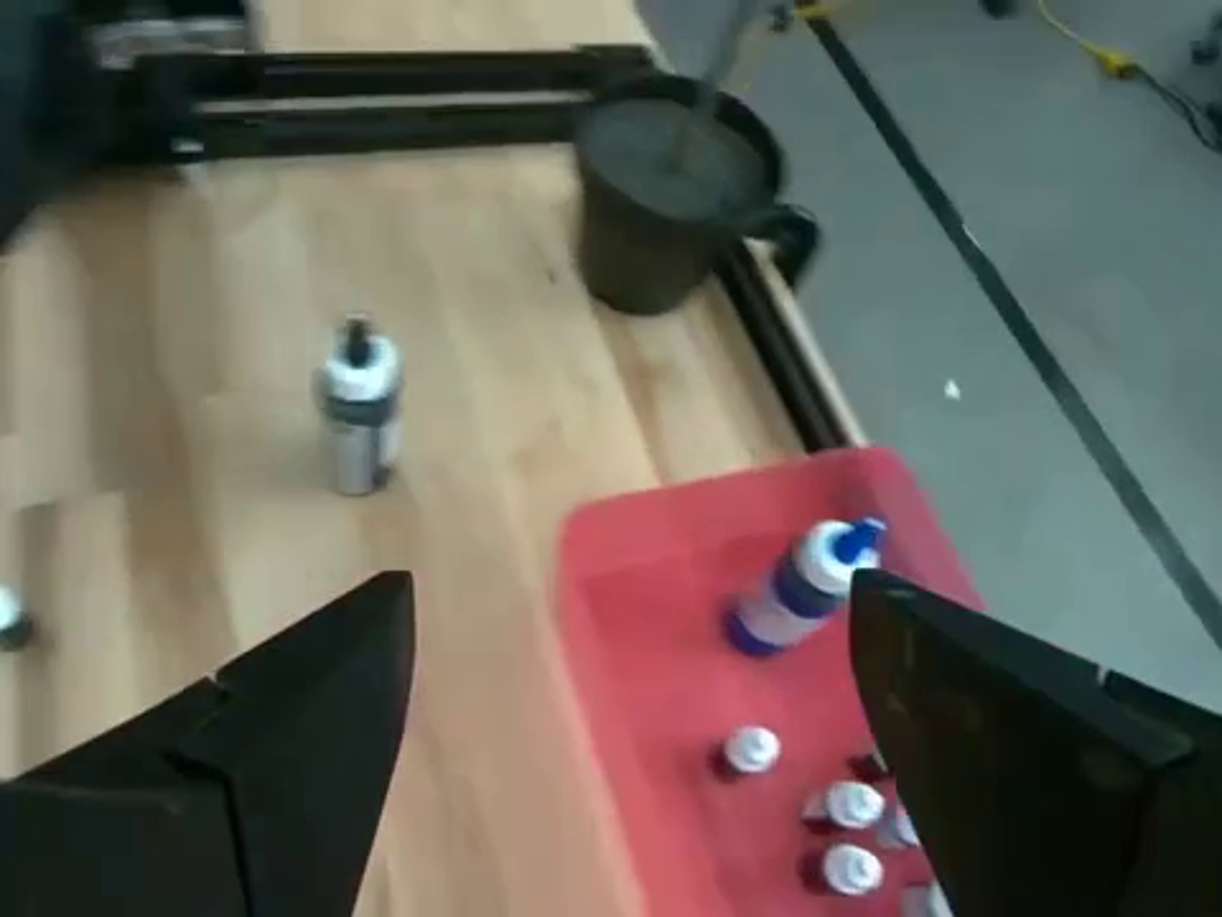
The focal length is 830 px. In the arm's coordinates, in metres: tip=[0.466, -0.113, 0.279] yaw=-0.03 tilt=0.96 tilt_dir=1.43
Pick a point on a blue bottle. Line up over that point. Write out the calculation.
Blue bottle: pixel (805, 587)
Going straight down, the gripper lands at: (480, 883)
Error right in the image: about 0.125 m
Error up in the image: about 0.106 m
Image right, in the arm's axes = (cos(yaw), sin(yaw)) = (cos(-0.03), sin(-0.03)) = (1.000, -0.030)
Image up, in the arm's axes = (-sin(yaw), cos(yaw)) = (0.030, 1.000)
Move = error right * image right + error up * image up = 0.125 * (1.000, -0.030) + 0.106 * (0.030, 1.000) = (0.128, 0.102) m
New position = tip + move = (0.466, -0.113) + (0.128, 0.102) = (0.594, -0.011) m
Length of the move = sqrt(0.128^2 + 0.102^2) = 0.164 m
Lined up to begin with (within 0.02 m)? 0.164 >= 0.02, so no
